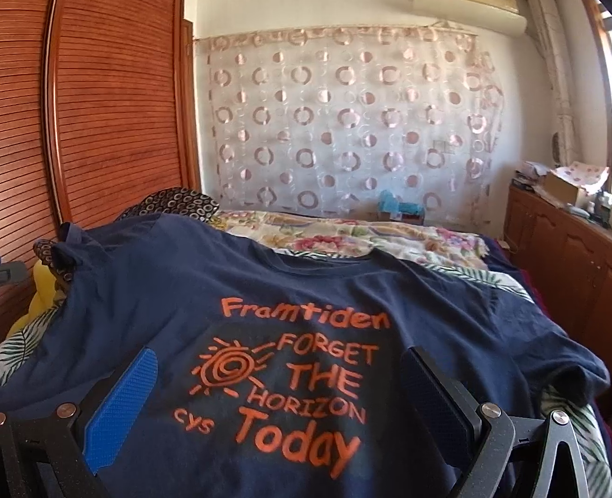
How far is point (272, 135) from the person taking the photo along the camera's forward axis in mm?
2104

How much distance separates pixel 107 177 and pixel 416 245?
126.3 cm

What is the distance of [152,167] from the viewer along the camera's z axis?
1.071 m

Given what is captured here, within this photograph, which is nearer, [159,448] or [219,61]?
[159,448]

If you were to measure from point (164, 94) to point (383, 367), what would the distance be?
1.327 meters

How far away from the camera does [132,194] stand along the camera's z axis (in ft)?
3.190

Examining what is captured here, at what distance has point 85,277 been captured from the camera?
0.242 metres

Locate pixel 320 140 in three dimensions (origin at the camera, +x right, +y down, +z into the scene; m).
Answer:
(0.118, -0.789, 2.055)

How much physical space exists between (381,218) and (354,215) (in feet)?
0.800

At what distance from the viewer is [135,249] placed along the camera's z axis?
1.016ft

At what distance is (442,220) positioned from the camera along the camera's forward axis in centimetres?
203.3

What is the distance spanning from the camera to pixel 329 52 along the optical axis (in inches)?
70.49

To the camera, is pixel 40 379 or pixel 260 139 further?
pixel 260 139

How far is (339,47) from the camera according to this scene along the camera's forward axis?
176.5 cm

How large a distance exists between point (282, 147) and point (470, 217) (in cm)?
149.9

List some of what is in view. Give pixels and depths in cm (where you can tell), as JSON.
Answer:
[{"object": "patterned curtain", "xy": [346, 120], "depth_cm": 196.9}, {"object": "slatted wooden wardrobe", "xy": [46, 124], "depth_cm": 51.3}, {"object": "navy T-shirt", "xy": [294, 303]}]

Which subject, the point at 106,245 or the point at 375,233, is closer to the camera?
the point at 106,245

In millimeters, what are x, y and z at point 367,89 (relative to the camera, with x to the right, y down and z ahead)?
(456, -1130, 1851)
